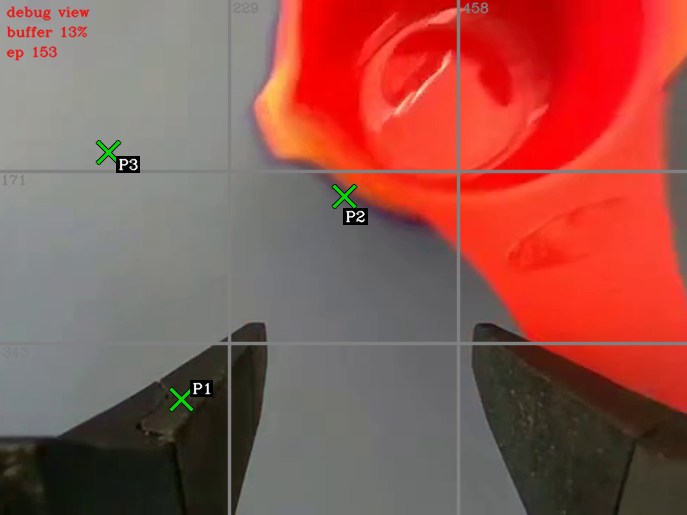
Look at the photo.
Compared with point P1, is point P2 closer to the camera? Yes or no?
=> No
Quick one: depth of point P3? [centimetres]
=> Roughly 16.0 cm
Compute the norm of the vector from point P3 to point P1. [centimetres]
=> Roughly 12.5 cm
